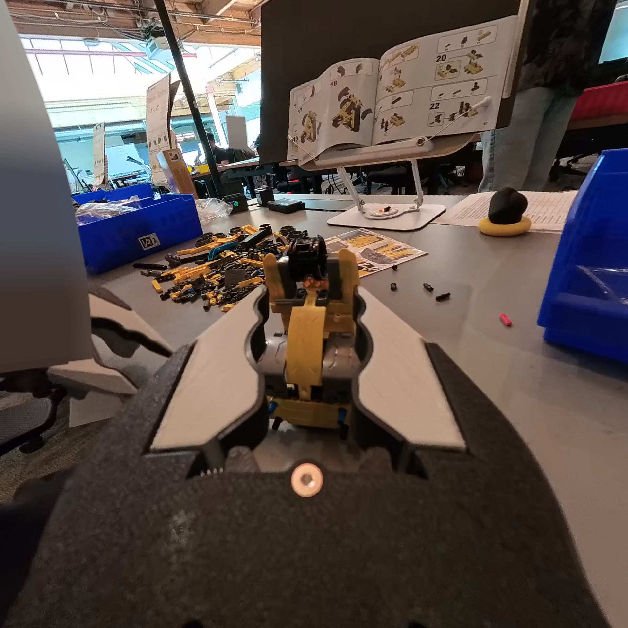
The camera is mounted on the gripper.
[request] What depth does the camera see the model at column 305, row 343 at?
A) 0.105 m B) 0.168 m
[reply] B
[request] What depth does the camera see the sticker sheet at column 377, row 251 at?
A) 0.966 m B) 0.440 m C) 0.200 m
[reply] B
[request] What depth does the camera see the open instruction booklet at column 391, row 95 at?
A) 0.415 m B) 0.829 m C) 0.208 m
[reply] A
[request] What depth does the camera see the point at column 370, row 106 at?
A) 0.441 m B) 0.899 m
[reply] A
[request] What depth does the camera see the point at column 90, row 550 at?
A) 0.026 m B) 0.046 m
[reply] B
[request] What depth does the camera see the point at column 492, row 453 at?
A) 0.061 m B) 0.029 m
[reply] A
